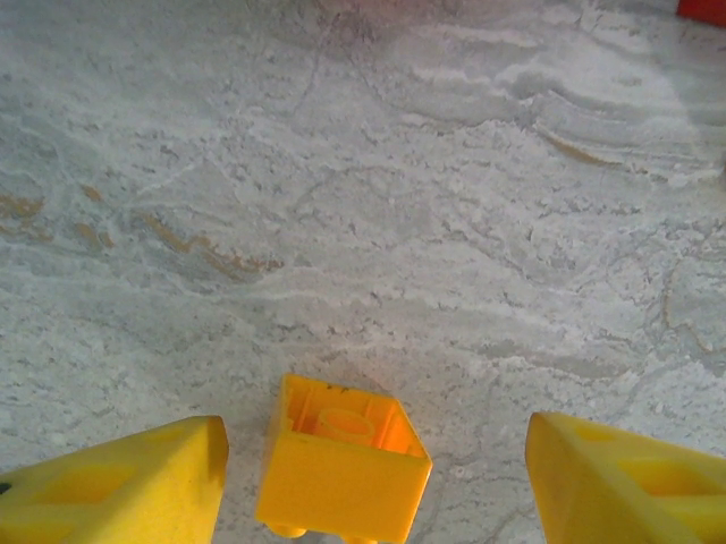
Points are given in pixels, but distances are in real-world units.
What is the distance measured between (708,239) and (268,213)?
12.5cm

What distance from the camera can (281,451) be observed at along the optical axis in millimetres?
84

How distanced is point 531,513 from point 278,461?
0.294 ft

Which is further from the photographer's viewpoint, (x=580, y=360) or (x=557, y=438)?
(x=580, y=360)

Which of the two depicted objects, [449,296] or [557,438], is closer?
[557,438]

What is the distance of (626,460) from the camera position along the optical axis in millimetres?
69

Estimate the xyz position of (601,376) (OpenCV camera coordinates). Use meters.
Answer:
(0.068, 0.030, 0.129)

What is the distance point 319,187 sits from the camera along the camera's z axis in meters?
0.108

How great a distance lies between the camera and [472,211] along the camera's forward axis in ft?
0.379

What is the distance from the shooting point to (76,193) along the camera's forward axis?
0.100m

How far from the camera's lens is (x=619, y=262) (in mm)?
125

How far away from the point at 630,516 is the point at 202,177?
10.2 centimetres

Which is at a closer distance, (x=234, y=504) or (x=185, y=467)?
(x=185, y=467)

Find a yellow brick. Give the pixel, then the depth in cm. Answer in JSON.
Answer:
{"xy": [342, 465], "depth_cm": 8.5}

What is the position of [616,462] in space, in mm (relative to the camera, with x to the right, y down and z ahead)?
(38, 29, 68)

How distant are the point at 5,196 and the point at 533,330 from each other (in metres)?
0.133

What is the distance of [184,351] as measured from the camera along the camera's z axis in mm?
109

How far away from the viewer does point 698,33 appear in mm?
119
